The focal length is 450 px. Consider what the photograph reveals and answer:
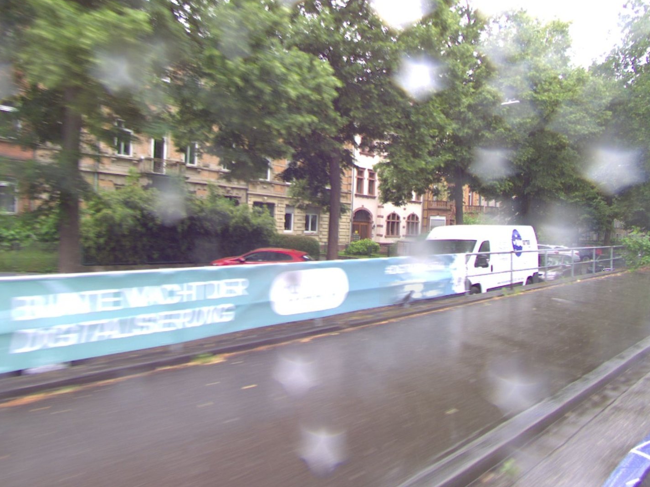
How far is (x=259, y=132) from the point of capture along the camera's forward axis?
10909mm

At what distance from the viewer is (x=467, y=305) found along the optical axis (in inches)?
321

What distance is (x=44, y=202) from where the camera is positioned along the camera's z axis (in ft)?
34.9

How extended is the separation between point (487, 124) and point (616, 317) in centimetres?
1821

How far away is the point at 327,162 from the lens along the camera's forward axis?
72.8ft

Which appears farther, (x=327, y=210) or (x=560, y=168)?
(x=560, y=168)

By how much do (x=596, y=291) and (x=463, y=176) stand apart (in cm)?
1733

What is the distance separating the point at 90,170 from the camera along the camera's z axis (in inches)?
919

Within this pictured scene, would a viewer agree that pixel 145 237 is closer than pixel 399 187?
Yes

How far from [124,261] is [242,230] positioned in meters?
6.02

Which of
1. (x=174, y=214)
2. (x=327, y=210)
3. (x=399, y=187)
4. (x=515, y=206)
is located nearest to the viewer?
(x=174, y=214)

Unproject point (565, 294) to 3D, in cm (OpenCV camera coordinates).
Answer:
(494, 100, 993)

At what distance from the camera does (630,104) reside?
27.2 meters

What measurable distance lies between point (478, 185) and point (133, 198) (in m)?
17.0

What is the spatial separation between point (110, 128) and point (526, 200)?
103 feet

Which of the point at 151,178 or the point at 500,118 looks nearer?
the point at 500,118

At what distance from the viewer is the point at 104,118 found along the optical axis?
23.5 feet

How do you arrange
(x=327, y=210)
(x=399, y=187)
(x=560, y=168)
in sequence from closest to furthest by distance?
(x=327, y=210) < (x=399, y=187) < (x=560, y=168)

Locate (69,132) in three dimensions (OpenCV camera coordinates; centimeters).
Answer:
(-656, -274, 1098)

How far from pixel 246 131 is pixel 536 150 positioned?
20164 mm

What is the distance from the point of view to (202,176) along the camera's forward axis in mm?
28494

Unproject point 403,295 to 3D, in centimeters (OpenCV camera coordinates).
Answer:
(119, 77, 715)

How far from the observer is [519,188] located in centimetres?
3457
